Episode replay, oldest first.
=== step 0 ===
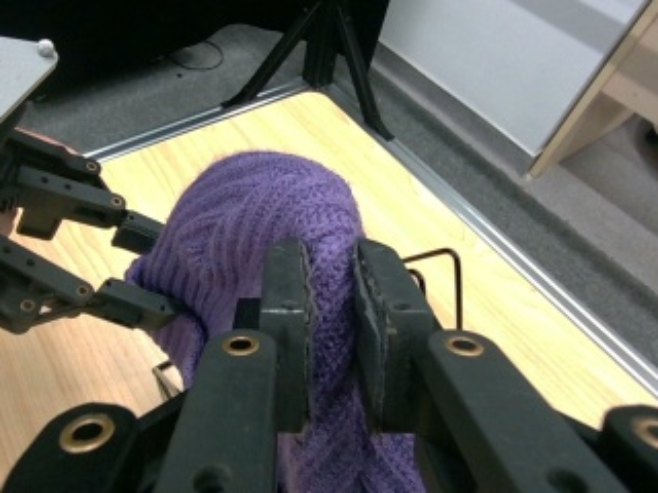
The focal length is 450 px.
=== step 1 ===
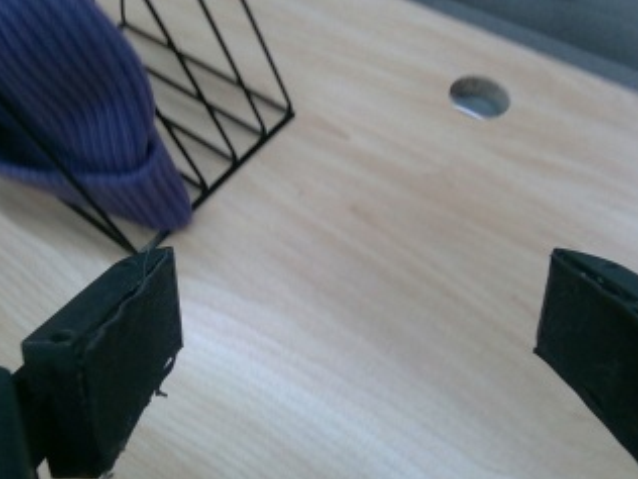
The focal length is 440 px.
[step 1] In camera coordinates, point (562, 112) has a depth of thirty-five centimetres.
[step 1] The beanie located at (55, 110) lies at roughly twenty-one centimetres from the camera.
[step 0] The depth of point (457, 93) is one hundred fifty-four centimetres.
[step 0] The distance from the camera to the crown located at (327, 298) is ten centimetres.
